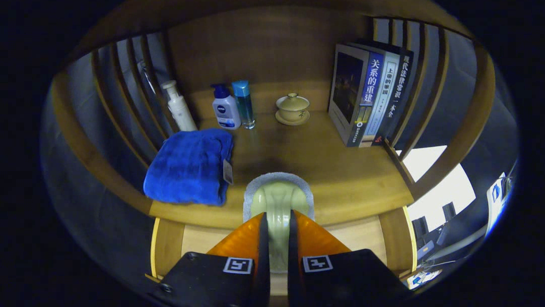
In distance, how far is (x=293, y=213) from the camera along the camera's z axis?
0.405 feet

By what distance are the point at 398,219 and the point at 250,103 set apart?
452 millimetres

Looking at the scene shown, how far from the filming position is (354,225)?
1.054 feet

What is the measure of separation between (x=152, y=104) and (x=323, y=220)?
1.424 feet

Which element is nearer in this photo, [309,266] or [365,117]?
[309,266]

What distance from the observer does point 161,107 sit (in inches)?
12.59

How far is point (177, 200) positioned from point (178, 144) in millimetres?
136

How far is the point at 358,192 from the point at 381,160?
11.9cm

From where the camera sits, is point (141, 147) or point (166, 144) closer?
point (141, 147)

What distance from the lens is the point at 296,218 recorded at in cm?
11.6

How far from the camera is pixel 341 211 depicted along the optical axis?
24.3 cm

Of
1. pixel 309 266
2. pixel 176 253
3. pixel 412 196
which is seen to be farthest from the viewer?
pixel 176 253

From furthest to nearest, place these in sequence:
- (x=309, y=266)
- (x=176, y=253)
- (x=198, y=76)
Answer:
(x=198, y=76) > (x=176, y=253) > (x=309, y=266)

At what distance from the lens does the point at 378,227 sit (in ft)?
0.993

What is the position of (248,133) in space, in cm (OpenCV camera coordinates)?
(-6.1, -5.8, 41.4)

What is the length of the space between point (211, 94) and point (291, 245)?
0.460 meters

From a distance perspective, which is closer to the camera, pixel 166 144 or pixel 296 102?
pixel 166 144

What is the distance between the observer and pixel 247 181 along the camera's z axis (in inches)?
11.98

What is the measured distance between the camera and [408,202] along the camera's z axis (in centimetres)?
22.4

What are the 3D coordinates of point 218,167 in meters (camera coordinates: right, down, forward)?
(-0.092, 0.028, 0.268)

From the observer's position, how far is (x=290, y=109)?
1.219 feet

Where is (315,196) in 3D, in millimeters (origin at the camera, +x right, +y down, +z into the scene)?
(74, 86, 271)

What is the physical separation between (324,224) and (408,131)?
27.1 cm
